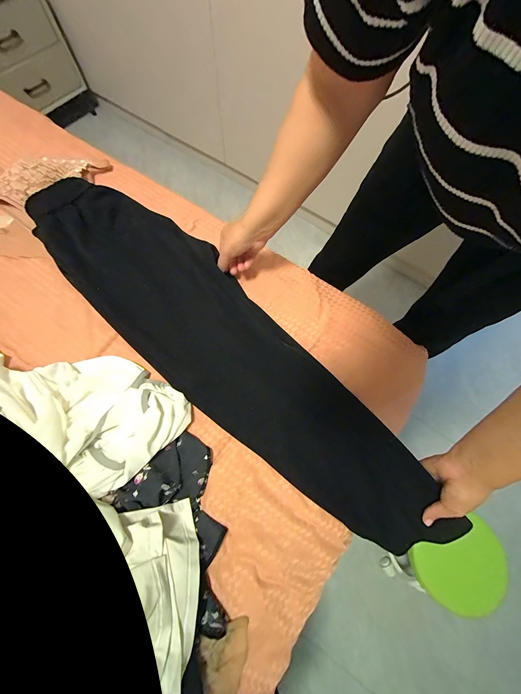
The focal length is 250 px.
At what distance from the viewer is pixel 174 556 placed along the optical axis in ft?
1.15

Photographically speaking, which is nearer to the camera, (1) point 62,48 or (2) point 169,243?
(2) point 169,243

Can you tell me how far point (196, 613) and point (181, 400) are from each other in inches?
11.46

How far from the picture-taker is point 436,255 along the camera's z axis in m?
1.06

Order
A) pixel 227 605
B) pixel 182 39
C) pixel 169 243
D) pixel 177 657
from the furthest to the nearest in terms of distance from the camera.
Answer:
pixel 182 39 → pixel 169 243 → pixel 227 605 → pixel 177 657

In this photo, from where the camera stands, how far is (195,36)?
1.17 metres

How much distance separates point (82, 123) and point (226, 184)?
1.05 m

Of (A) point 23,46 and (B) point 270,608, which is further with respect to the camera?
(A) point 23,46

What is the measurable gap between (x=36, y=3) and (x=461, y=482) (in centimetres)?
233.4

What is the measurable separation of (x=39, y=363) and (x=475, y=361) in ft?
4.96

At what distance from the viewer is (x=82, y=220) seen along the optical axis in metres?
0.53

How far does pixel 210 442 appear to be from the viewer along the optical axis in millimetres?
441

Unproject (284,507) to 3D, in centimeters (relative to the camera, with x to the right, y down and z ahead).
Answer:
(4.1, 27.0, 41.4)

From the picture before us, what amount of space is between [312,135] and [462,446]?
47.1 centimetres

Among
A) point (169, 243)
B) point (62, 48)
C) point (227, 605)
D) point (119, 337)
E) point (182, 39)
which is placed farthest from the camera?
point (62, 48)

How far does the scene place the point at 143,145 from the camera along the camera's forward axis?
1.41 m

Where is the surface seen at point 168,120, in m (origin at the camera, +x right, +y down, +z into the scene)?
(-0.505, -1.253, 1.362)

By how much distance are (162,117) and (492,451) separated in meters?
1.92

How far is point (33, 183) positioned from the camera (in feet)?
1.83

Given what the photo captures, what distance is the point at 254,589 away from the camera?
0.38m

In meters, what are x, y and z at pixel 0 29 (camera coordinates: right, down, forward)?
(-1.158, -1.415, 1.098)

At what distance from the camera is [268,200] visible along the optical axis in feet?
1.26

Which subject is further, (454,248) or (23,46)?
(23,46)
